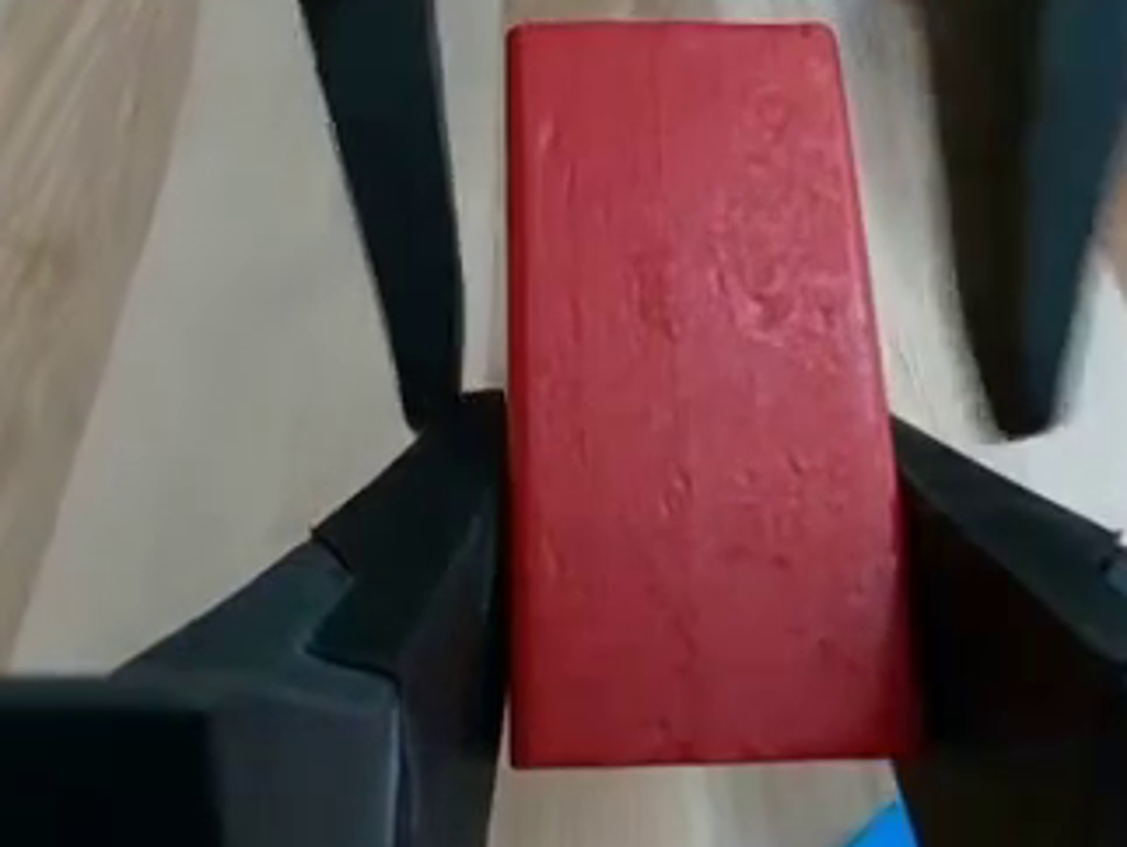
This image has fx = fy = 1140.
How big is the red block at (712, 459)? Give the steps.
Actual size ~ 6.0 cm
Edges: (708, 24), (715, 762)
Size in the image = sqrt((715 - 708)**2 + (762 - 24)**2) = 738 px
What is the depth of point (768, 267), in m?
0.09
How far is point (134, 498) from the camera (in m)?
0.24
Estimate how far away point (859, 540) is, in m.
0.08
